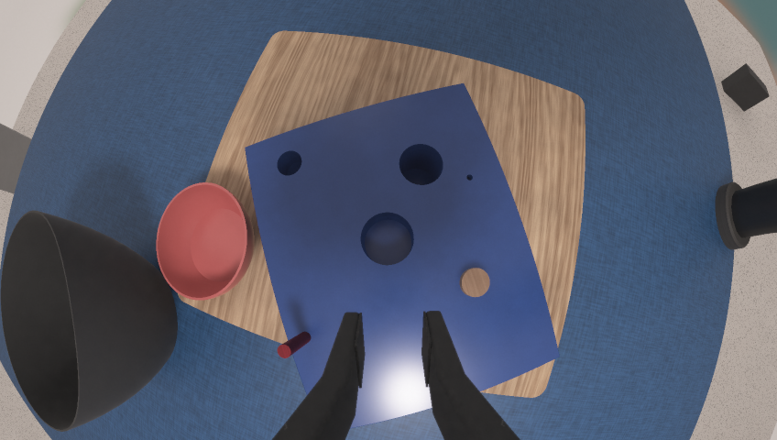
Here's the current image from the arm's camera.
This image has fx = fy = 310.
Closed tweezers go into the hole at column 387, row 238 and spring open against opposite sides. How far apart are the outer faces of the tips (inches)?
1.3
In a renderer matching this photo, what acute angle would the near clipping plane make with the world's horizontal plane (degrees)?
10
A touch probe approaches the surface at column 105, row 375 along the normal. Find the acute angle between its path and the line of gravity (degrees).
87
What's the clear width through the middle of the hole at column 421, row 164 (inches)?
1.1
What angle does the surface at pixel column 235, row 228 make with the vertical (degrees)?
90
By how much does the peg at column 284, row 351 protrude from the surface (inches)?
1.5
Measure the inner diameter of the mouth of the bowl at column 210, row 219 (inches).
3.4
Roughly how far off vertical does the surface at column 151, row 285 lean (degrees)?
15
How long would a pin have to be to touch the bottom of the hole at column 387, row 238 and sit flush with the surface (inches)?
1.0
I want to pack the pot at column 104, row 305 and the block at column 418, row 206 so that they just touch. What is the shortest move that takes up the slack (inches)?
4.3
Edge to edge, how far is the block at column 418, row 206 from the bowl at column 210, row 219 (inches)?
0.5
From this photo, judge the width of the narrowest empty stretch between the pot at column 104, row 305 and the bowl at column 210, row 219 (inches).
0.6
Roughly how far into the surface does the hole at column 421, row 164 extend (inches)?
1.9
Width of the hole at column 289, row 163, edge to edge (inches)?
0.7
